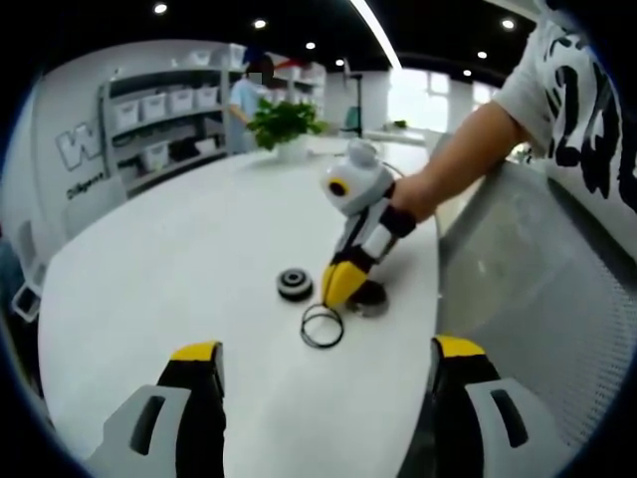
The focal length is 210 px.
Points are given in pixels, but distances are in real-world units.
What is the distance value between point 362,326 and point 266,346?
10.2 cm

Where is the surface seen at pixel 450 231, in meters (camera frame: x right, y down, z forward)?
(0.229, -0.024, 0.335)

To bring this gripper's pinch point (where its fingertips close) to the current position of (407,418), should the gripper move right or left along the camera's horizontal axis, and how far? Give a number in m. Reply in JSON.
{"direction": "right", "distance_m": 0.066}

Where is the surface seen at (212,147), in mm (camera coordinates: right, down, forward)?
(-1405, -1222, 2211)

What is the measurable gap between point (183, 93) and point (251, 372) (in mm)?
2429

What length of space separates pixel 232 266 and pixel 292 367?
184 millimetres

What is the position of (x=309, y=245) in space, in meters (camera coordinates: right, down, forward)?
(-0.024, 0.001, 0.340)

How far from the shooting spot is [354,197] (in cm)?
24.8

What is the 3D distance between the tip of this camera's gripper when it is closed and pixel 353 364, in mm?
82

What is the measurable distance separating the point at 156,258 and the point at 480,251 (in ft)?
1.803

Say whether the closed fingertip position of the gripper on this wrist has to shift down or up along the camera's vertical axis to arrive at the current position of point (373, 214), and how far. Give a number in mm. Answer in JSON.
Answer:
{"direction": "up", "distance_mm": 93}

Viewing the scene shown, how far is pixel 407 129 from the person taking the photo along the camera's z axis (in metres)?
3.874

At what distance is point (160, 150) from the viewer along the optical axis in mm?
1549

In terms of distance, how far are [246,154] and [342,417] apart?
141.0 cm

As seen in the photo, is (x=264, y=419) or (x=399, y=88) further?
(x=399, y=88)

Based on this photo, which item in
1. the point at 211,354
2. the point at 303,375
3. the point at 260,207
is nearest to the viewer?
the point at 211,354

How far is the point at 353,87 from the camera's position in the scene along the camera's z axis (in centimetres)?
399.0

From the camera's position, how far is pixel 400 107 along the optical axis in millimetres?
3843

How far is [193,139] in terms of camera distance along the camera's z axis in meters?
1.991

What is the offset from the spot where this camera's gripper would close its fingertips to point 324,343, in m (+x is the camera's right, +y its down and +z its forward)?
(-0.002, 0.039, 0.079)

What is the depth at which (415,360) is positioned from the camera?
0.556 feet

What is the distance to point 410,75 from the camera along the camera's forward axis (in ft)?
11.013

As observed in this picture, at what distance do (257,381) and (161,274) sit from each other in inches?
9.81

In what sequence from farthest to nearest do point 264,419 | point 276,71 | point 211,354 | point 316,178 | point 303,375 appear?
1. point 276,71
2. point 316,178
3. point 303,375
4. point 264,419
5. point 211,354

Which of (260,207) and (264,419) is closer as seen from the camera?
(264,419)

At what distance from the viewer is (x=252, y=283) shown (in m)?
0.267

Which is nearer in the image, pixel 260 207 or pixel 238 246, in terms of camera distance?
pixel 238 246
